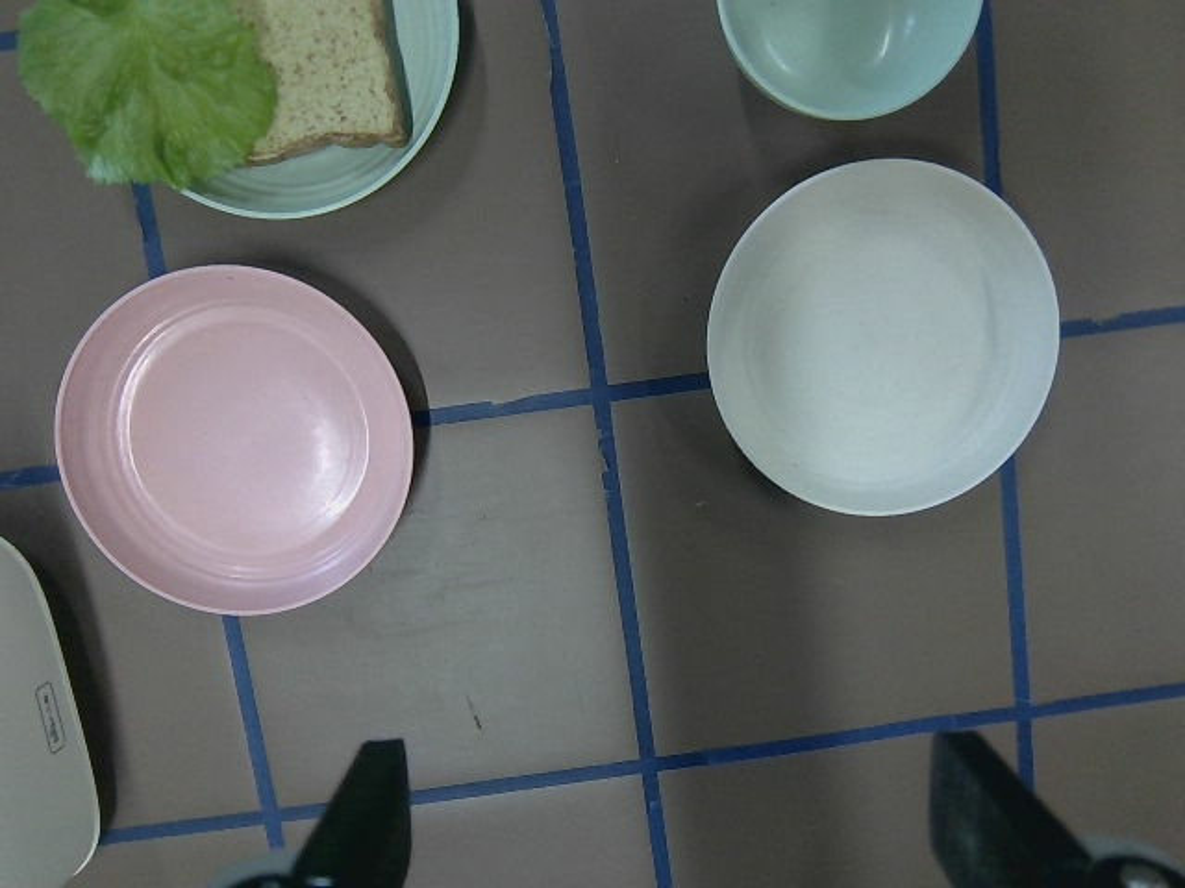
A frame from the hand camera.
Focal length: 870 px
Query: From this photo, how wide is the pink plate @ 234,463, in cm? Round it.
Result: Best guess: 20 cm.
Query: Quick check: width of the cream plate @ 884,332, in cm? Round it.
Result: 20 cm or so.
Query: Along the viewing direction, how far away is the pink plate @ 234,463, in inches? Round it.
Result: Roughly 20 in from the viewpoint.
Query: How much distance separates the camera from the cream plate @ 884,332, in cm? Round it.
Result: I'd estimate 50 cm.
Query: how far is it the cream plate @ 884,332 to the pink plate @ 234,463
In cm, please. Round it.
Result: They're about 39 cm apart.
